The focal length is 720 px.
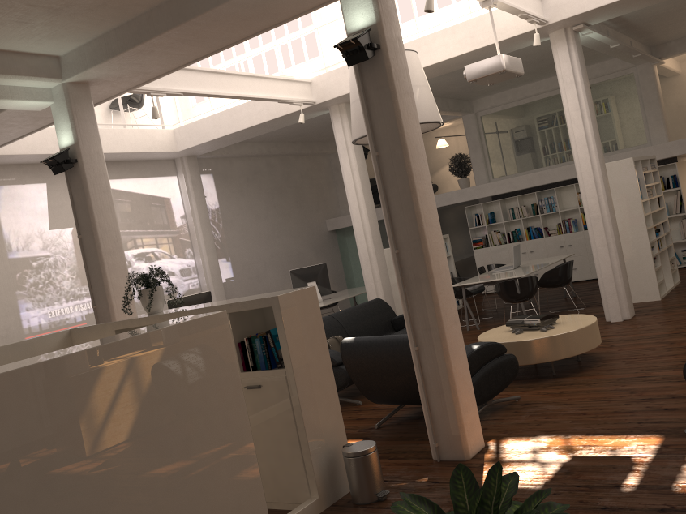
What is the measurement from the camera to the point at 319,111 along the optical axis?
1498cm

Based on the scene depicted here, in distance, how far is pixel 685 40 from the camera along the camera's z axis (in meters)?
16.4

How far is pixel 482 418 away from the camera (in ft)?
26.3

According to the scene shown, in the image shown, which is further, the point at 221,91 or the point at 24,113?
the point at 221,91

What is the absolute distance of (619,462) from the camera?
5.92 meters

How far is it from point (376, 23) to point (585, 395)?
4.68 metres

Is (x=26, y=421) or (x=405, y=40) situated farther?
(x=405, y=40)

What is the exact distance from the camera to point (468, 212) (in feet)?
65.2

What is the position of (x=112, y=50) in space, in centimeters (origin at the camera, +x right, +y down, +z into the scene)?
(-280, -251, 880)

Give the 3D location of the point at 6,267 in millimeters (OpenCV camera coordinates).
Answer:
(-6340, 203, 13816)

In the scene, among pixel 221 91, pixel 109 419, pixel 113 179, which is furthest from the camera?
pixel 113 179

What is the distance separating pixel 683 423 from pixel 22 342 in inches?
257

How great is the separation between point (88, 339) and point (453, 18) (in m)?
9.04

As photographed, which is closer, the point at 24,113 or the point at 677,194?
the point at 24,113

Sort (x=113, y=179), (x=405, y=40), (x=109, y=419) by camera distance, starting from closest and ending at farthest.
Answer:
(x=109, y=419) < (x=405, y=40) < (x=113, y=179)

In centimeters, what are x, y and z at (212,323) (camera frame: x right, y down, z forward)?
(-100, 51, 559)

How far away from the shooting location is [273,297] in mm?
6263

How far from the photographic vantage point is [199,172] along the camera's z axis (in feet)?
57.9

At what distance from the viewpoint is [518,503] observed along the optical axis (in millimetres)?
4366

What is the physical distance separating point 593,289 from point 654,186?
3.13m

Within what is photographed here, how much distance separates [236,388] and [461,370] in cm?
231

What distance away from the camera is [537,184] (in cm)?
1806

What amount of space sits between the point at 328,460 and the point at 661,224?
10462mm
